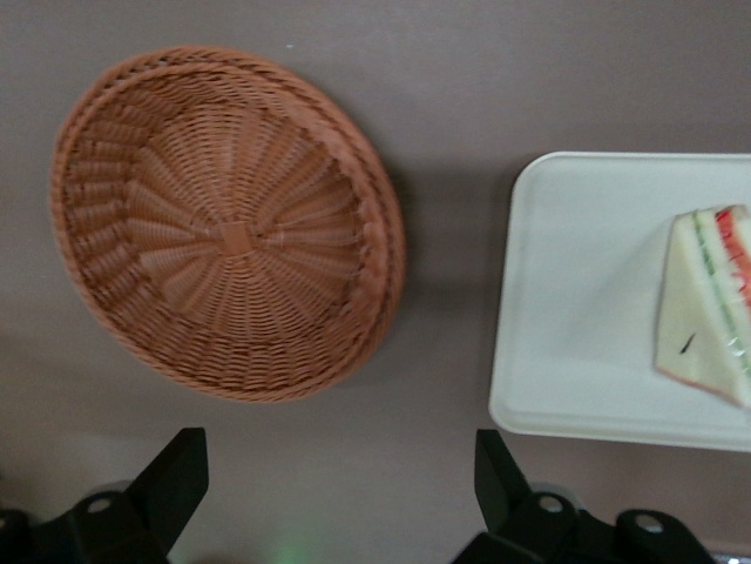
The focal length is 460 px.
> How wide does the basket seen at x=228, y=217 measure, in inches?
About 11.3 inches
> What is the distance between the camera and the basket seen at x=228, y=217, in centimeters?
About 39.6 centimeters
